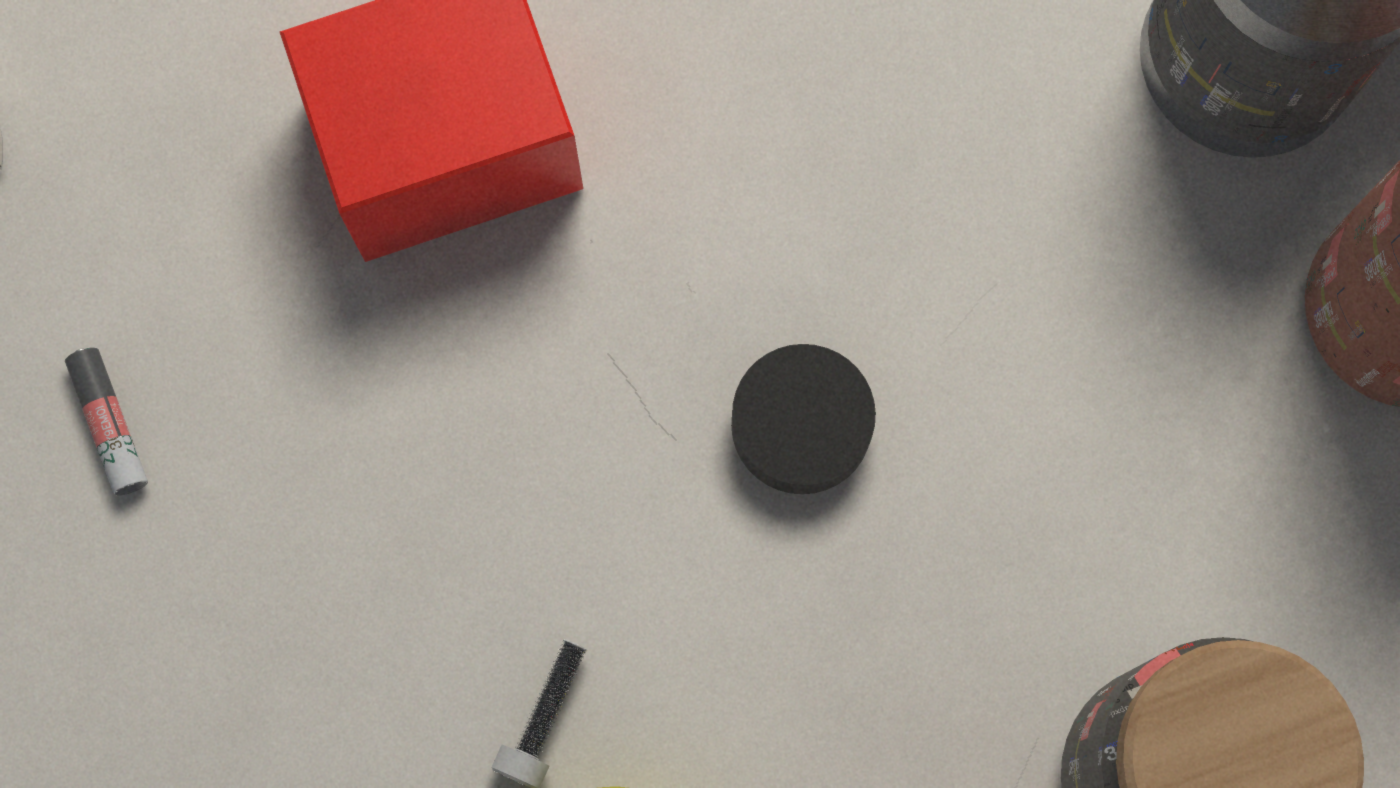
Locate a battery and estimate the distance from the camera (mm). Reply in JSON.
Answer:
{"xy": [106, 421], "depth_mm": 719}

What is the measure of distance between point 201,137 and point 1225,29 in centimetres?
30.7

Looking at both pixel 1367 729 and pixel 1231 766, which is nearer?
pixel 1231 766

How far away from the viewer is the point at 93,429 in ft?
2.363

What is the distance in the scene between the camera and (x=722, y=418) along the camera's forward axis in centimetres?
73.0

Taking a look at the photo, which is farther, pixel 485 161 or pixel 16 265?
pixel 16 265

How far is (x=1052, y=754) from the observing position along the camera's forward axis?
2.328 ft

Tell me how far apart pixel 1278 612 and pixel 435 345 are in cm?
26.2

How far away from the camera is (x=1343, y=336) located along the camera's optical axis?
70.2cm

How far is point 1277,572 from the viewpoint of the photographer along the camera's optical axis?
0.720 m

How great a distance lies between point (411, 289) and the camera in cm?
73.8

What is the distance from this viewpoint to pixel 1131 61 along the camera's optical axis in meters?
0.752

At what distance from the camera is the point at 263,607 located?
0.718m

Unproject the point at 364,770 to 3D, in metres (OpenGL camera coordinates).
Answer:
(-0.097, -0.109, -0.709)

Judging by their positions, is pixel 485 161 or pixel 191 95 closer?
pixel 485 161

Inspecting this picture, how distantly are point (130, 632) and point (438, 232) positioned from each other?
149mm

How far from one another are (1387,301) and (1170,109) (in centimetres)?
11.1

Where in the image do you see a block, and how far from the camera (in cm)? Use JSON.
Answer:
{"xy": [432, 116], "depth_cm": 69.1}

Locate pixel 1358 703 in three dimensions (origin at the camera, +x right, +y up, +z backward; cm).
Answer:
(19.2, -9.0, -71.2)
